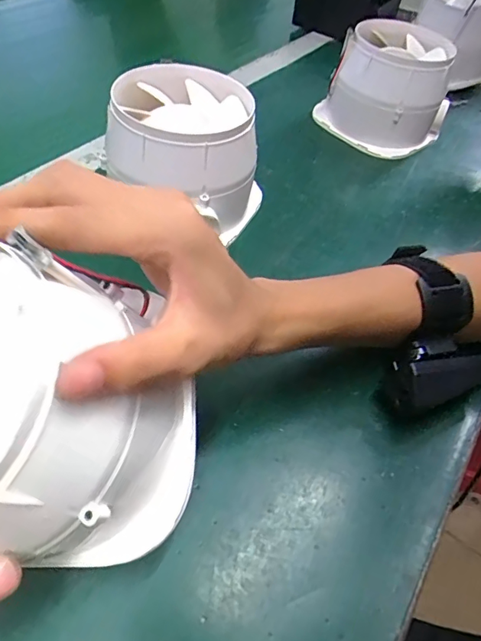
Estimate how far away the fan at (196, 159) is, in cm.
40.0
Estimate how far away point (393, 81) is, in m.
0.495
